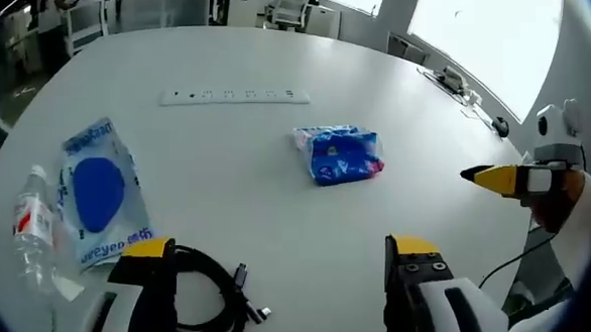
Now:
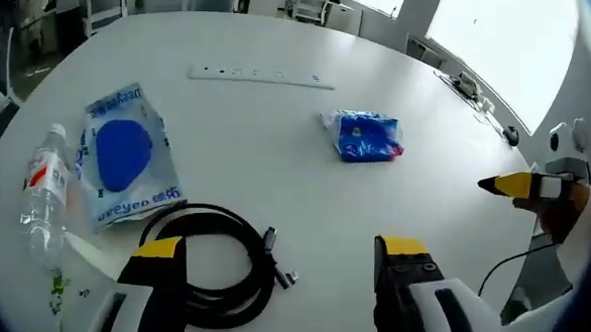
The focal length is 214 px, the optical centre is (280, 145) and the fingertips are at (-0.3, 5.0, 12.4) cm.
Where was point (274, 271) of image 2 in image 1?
[245, 307]
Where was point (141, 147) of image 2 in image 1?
[114, 186]
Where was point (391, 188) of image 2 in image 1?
[372, 207]
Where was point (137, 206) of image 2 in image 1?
[114, 248]
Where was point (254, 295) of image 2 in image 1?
[229, 329]
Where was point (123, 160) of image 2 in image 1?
[99, 200]
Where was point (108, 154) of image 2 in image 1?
[85, 195]
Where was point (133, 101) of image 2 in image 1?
[105, 137]
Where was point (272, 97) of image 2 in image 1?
[244, 120]
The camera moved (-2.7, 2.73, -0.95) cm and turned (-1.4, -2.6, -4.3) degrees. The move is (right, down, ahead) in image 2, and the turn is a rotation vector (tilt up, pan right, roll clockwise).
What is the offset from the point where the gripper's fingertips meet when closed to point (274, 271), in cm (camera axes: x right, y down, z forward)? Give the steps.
Same point in image 1: (245, 307)
Lens distortion: too large to triangulate
Depth by eye ≈ 15.1 cm
Right of the camera ≈ -0.5 cm
Down from the camera ≈ 10.1 cm
From the fingertips = (right, down, depth) − fingertips = (-0.5, 10.1, 15.1) − (-0.3, 5.0, 12.4) = (-0.2, 5.1, 2.7) cm
Between the fingers? no
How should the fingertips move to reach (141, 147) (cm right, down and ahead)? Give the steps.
Same point in image 1: (114, 186)
Lens distortion: too large to triangulate
Depth by eye ≈ 21.2 cm
Right of the camera ≈ -16.3 cm
Down from the camera ≈ 0.2 cm
From the fingertips = (right, down, depth) − fingertips = (-16.3, 0.2, 21.2) − (-0.3, 5.0, 12.4) = (-16.0, -4.8, 8.8) cm
Between the fingers? no
